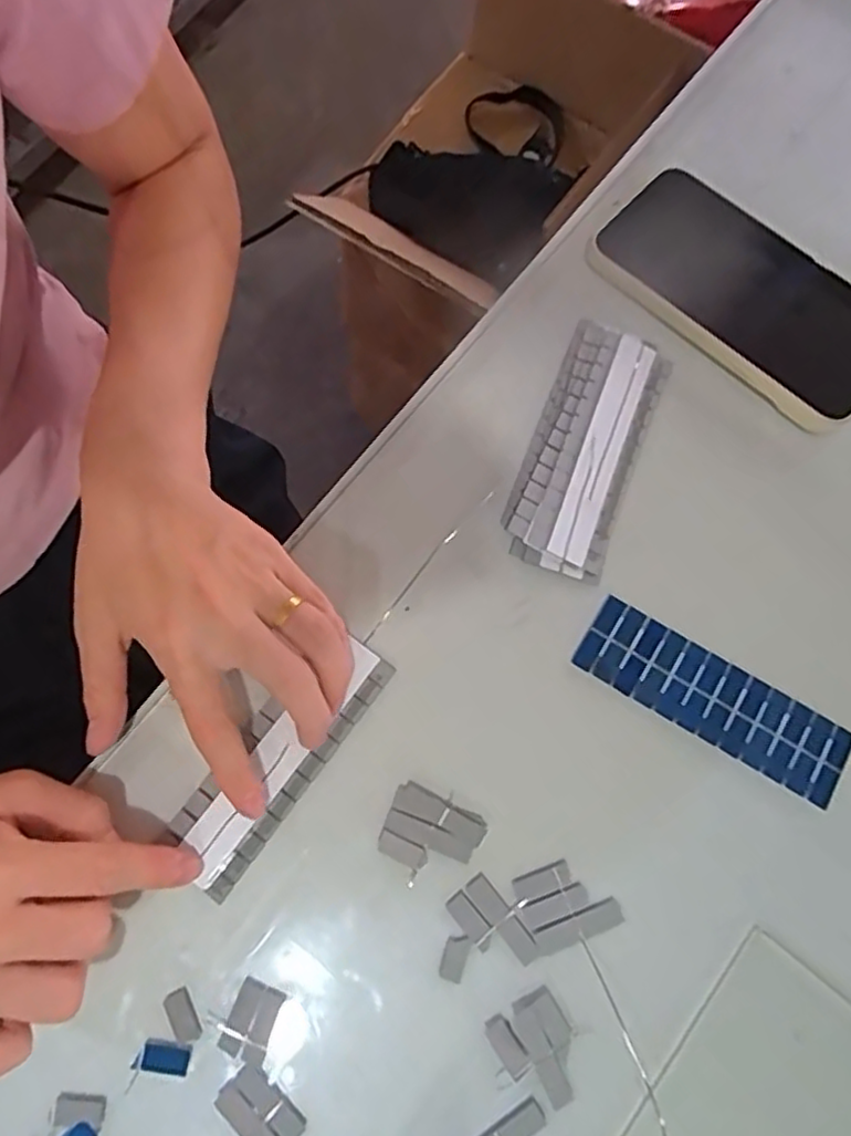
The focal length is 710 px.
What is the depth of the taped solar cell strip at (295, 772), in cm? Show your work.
Endpoints: (374, 650), (195, 885)
Actual size ≈ 13.3 cm
Size in pixels = √((374 − 195)² + (885 − 650)²) = 295 px
Depth = focal length × actual size / size in pixels = 710 × 13.3 / 295 = 32.0 cm
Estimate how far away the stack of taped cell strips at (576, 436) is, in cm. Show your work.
Endpoints: (625, 334), (545, 570)
Actual size ≈ 12.4 cm
Size in pixels = √((625 − 545)² + (570 − 334)²) = 249 px
Depth = focal length × actual size / size in pixels = 710 × 12.4 / 249 = 35.4 cm
